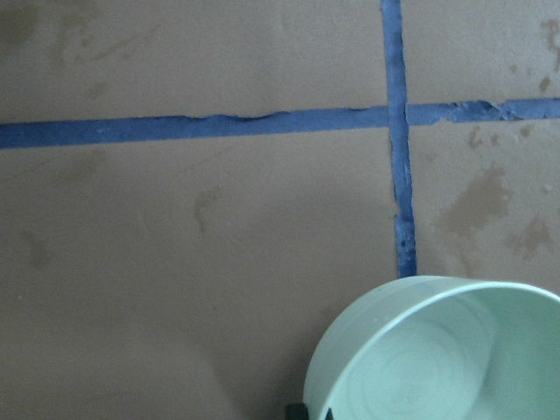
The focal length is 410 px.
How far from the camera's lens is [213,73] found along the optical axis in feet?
0.575

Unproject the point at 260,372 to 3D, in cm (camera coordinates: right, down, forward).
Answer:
(-0.9, 7.3, 18.6)

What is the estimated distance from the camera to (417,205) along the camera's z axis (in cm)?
19.4

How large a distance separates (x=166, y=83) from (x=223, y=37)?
3.2cm

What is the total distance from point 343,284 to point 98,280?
10.8cm

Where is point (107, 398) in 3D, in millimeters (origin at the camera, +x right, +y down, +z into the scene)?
(-75, 81, 176)

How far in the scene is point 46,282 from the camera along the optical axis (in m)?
0.169

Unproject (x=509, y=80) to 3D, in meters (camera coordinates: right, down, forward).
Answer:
(0.113, -0.065, 0.200)

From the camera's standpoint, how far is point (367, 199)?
19.0cm

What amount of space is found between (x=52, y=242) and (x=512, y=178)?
8.44 inches

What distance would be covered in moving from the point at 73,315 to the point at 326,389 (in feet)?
0.356

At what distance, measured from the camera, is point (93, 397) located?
17.4 cm

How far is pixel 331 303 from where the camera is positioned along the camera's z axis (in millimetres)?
190

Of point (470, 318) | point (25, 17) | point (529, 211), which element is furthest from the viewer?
point (529, 211)

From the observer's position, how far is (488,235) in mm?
202

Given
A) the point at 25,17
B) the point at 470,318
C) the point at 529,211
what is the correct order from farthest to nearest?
1. the point at 529,211
2. the point at 470,318
3. the point at 25,17

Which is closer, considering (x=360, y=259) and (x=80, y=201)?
(x=80, y=201)

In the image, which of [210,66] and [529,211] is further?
[529,211]

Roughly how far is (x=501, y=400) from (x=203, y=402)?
0.136 m

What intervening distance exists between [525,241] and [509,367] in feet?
0.209

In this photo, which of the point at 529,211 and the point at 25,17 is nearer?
the point at 25,17

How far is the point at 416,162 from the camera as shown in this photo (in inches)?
7.61

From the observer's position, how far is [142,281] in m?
0.175
